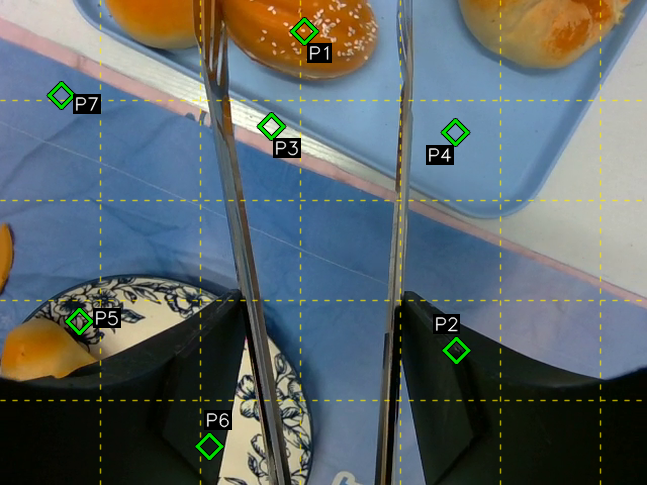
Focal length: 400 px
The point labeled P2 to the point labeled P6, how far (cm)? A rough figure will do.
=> 7 cm
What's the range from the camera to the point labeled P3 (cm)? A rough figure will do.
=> 25 cm
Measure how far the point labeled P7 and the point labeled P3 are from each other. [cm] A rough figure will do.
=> 13 cm
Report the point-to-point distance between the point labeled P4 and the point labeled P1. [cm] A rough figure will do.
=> 11 cm
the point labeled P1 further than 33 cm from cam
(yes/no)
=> no
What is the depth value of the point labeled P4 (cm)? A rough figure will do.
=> 24 cm
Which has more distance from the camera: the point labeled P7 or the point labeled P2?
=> the point labeled P7
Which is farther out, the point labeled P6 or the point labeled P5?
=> the point labeled P5
